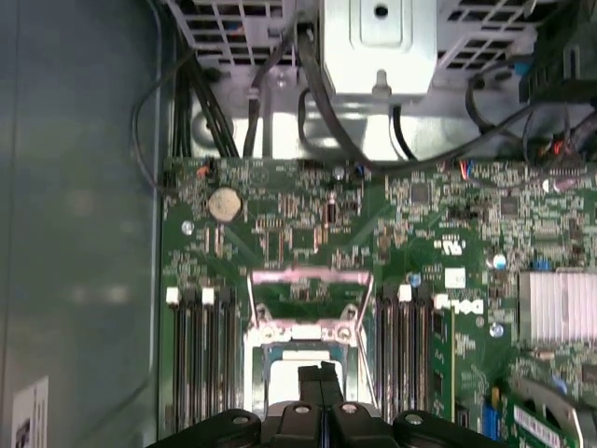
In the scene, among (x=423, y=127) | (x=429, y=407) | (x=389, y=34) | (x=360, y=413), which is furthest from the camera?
(x=423, y=127)

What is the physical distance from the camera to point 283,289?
0.758 ft

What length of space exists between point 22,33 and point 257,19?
0.366 ft

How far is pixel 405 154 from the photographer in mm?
242

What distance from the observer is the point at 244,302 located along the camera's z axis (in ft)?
0.755

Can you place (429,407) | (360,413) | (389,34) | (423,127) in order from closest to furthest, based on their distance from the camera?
(360,413)
(389,34)
(429,407)
(423,127)

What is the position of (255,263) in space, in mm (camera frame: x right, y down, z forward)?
(-26, 22, 231)

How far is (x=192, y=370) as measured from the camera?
0.225 meters

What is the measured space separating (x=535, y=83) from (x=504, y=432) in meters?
0.192

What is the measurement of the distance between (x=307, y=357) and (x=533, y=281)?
14.6 cm

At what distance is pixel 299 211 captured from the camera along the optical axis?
234 millimetres

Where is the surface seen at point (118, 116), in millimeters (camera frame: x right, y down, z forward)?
(-87, -55, 180)

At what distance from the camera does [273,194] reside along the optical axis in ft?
0.767

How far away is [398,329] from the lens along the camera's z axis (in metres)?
0.228

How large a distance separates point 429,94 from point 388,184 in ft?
0.240

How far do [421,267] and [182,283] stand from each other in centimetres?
15.0

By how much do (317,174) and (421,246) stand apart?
0.080 metres

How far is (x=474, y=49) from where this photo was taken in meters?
0.219

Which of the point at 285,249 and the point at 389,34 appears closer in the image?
the point at 389,34

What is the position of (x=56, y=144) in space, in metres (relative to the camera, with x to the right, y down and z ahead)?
(-0.086, -0.030, 0.132)

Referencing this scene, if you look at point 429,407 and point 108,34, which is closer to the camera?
point 108,34

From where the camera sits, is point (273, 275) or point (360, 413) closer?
point (360, 413)

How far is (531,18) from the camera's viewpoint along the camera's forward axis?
0.187m
